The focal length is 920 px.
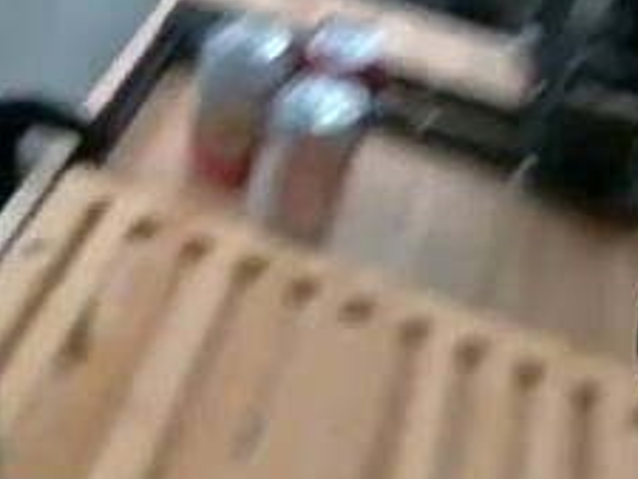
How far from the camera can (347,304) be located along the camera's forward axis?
0.442m

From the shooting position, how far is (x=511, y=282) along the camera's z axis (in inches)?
27.66

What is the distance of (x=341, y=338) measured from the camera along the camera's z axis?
0.425 metres

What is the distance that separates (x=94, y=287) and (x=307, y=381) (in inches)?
4.09

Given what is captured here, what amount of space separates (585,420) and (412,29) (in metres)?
0.539

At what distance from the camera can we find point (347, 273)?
0.451 metres

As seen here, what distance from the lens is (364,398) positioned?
1.336ft

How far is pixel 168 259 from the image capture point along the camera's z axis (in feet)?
1.417

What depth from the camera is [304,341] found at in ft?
1.374

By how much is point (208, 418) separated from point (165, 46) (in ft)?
1.553

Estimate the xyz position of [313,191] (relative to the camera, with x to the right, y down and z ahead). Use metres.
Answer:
(-0.006, -0.034, 0.631)

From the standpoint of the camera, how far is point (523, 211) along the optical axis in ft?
2.487

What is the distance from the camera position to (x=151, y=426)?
0.373 m

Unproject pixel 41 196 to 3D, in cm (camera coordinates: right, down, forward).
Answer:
(-19.9, -3.0, 64.1)

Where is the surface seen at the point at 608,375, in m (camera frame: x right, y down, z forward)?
(0.132, 0.062, 0.444)

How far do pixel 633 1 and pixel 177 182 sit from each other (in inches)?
13.77
